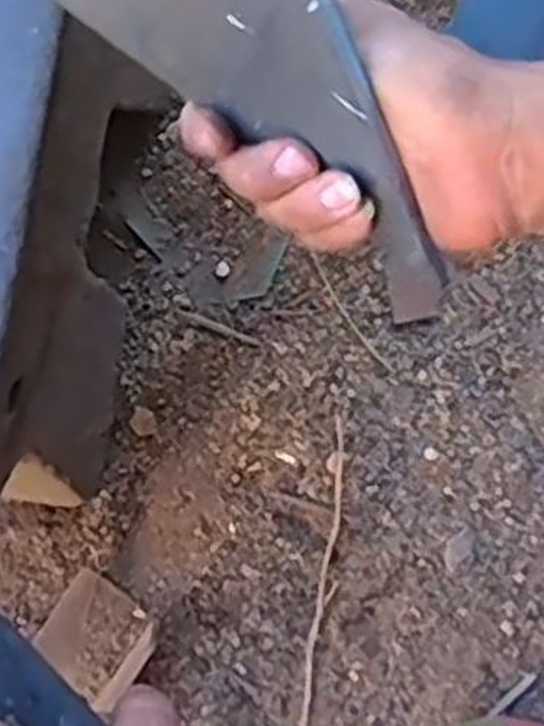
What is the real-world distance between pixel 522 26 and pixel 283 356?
0.747 ft

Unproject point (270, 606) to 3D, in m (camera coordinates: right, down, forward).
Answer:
(-0.002, 0.126, 0.550)

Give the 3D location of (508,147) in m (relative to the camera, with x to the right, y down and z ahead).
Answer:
(0.073, -0.067, 0.292)

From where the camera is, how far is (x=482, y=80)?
0.946 ft

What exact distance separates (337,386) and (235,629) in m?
0.14

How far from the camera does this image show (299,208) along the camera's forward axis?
1.081 ft

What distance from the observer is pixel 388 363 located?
0.54m

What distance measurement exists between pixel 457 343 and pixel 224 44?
28.2 centimetres

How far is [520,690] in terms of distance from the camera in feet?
1.85

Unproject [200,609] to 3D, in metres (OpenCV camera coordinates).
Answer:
(-0.040, 0.128, 0.551)

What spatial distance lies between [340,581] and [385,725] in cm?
7.8

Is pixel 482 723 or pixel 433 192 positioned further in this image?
pixel 482 723

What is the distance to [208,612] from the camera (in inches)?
21.69

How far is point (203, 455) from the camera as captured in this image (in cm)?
55.1

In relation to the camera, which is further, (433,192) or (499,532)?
(499,532)

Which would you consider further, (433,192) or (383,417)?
(383,417)

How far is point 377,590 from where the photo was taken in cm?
55.6

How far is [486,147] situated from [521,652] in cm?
35.4

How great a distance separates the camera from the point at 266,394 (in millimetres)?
544

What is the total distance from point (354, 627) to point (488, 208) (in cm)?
31.3

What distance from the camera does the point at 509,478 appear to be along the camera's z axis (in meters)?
0.55
